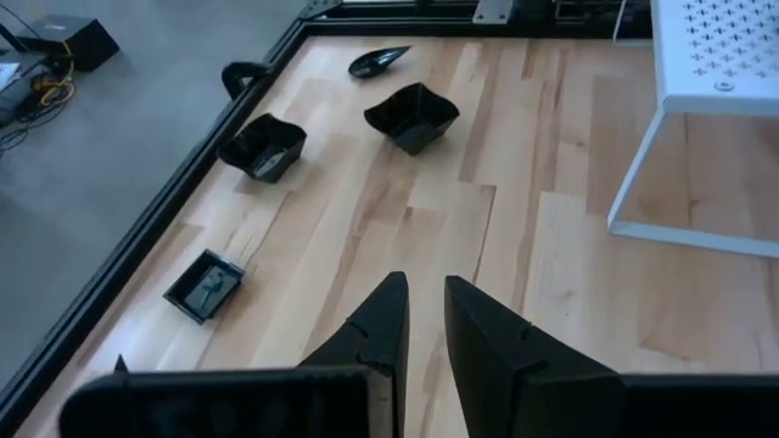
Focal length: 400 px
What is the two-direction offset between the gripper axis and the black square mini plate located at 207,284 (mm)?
200 millimeters to the left and 140 millimeters down.

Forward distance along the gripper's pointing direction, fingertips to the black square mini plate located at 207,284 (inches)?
10.2 inches.

